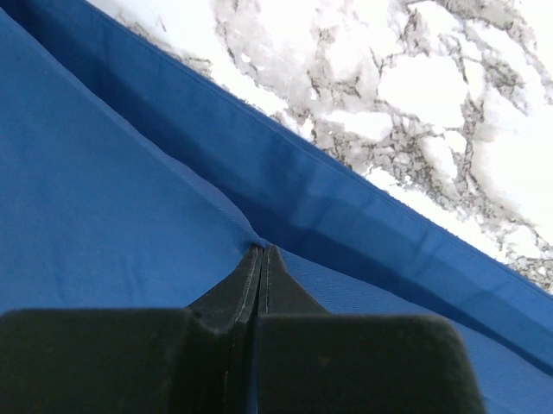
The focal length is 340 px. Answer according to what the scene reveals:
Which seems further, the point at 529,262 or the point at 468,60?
the point at 529,262

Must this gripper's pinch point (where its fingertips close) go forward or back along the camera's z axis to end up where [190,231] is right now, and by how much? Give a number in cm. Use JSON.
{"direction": "forward", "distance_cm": 4.8}

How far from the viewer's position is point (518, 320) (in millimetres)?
240

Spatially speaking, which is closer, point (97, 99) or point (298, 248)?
point (97, 99)

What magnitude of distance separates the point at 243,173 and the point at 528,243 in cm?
20.0

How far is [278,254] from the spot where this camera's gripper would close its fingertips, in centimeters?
2.0

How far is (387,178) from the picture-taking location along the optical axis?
220 millimetres

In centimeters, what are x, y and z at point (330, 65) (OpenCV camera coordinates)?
(3.1, -8.8, 20.3)

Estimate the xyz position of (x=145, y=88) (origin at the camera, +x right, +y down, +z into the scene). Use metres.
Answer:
(-0.082, -0.075, 0.206)

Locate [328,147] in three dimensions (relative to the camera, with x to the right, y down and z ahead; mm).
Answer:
(32, -40, 215)

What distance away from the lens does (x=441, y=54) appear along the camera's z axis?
201 mm

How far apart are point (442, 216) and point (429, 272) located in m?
0.04

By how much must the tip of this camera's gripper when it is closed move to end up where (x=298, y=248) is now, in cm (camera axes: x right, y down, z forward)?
(2.0, 0.7, 8.2)

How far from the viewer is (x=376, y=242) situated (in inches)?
8.93

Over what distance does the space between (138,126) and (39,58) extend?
61mm

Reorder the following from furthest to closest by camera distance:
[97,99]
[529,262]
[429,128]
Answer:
[529,262]
[429,128]
[97,99]

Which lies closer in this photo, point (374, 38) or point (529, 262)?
point (374, 38)

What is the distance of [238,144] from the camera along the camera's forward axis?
0.701 feet

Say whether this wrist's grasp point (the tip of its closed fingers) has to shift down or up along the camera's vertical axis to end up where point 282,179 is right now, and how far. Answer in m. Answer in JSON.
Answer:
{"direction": "up", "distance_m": 0.039}

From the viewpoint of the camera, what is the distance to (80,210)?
0.21 m

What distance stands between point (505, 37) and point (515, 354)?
21.3 cm

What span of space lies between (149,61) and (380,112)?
0.471ft

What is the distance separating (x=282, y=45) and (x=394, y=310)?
0.17 meters

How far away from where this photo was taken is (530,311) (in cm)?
23.8

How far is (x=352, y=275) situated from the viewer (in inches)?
9.21

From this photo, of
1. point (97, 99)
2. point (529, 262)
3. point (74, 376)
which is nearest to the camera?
point (74, 376)

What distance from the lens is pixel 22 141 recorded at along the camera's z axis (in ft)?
0.66
